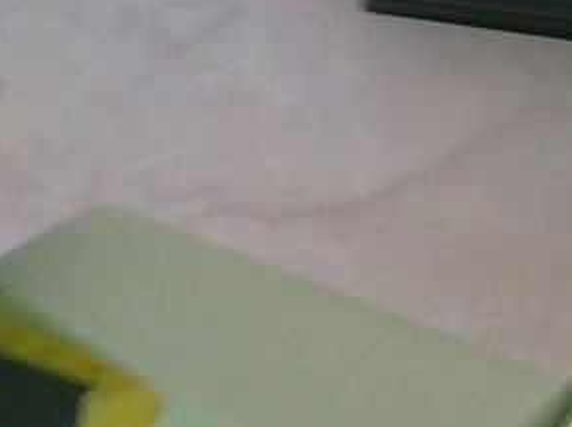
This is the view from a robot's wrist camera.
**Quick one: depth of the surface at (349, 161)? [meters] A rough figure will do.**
The camera is 0.42 meters from the surface at (349, 161).

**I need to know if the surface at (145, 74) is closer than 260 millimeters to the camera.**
no

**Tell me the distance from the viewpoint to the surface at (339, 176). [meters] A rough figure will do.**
The surface at (339, 176) sits about 0.42 meters away.

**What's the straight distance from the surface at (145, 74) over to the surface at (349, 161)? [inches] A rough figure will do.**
Close to 7 inches.

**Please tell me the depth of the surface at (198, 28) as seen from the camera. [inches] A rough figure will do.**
I'd estimate 19 inches.

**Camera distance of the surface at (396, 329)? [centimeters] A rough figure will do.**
Roughly 13 centimeters.

